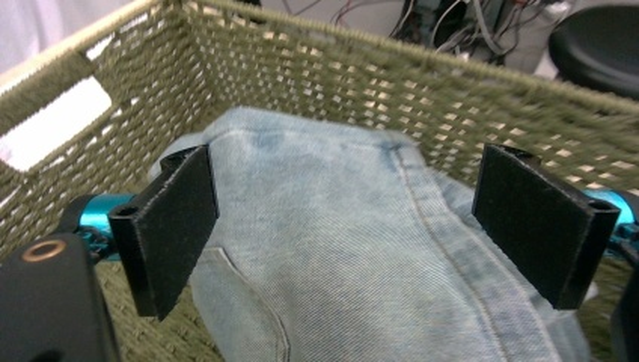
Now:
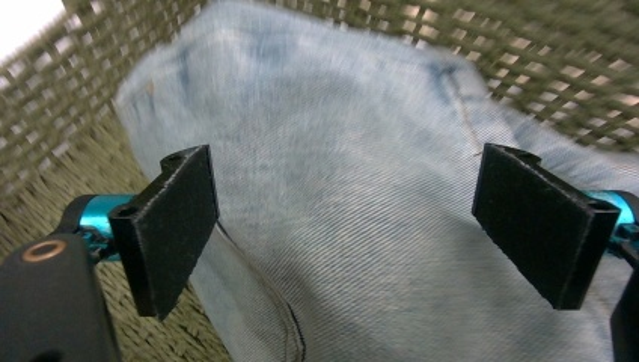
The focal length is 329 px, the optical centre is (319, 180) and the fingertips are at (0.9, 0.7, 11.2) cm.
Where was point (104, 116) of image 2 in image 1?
[129, 183]
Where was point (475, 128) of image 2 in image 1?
[414, 189]
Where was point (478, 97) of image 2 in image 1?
[417, 165]
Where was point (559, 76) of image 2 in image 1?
[476, 149]
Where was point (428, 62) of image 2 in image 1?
[380, 142]
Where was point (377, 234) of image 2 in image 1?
[336, 261]
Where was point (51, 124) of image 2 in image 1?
[89, 189]
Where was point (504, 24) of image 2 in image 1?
[432, 115]
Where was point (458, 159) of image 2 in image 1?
[401, 211]
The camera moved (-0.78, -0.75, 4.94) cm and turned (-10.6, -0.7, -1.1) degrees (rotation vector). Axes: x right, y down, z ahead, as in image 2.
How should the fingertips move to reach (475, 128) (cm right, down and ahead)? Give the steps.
In image 1: (414, 189)
Lens distortion: small
Corrected for the turn = (414, 189) rotated by (10.6, 0.7, 1.1) degrees = (420, 130)
Shift in x = 420 - 475 = -55 px
Pixels from centre = 420 - 319 = 101 px
Depth = (focal length * move right - pixels from centre * move ahead) / shift = (329 * (-0.78) - 101 * 4.94) / (-55) = (-256.62 - 498.94) / (-55) = -755.56 / (-55) = 13.7 cm
Right of the camera = (x - centre x) * depth / focal length = (475 - 319) * 13.7 / 329 = 6.5 cm
Down from the camera = (y - centre y) * depth / focal length = (128 - 180) * 13.7 / 329 = -2.2 cm
Offset = (right, down, depth) - fingertips = (6.5, -2.2, 13.7) - (0.9, 0.7, 11.2) = (5.6, -2.9, 2.5) cm
Between the fingers? no
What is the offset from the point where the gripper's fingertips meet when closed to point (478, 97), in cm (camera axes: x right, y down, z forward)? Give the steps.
In image 1: (417, 165)
Lens distortion: small
Corrected for the turn = (417, 165) rotated by (10.6, 0.7, 1.1) degrees = (425, 105)
Shift in x = 425 - 478 = -53 px
Pixels from centre = 425 - 319 = 106 px
Depth = (focal length * move right - pixels from centre * move ahead) / shift = (329 * (-0.78) - 106 * 4.94) / (-53) = (-256.62 - 523.64) / (-53) = -780.26 / (-53) = 14.7 cm
Right of the camera = (x - centre x) * depth / focal length = (478 - 319) * 14.7 / 329 = 7.1 cm
Down from the camera = (y - centre y) * depth / focal length = (97 - 180) * 14.7 / 329 = -3.7 cm
Offset = (right, down, depth) - fingertips = (7.1, -3.7, 14.7) - (0.9, 0.7, 11.2) = (6.2, -4.4, 3.5) cm
Between the fingers? no
